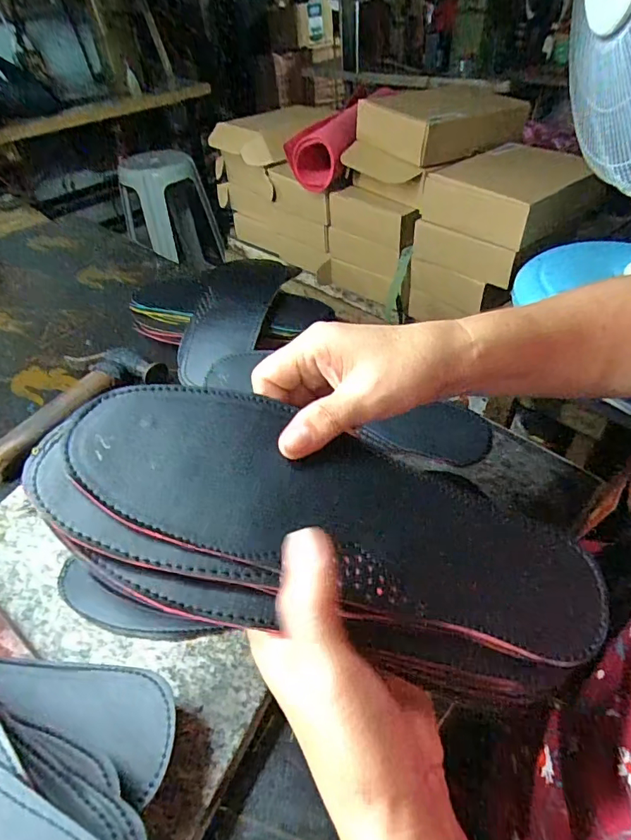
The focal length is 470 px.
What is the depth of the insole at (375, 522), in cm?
23.3
